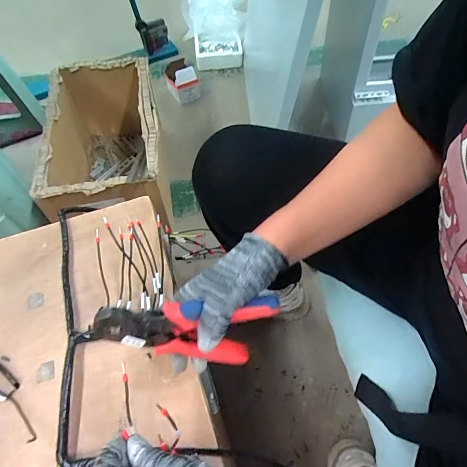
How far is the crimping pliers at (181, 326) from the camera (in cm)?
36.2
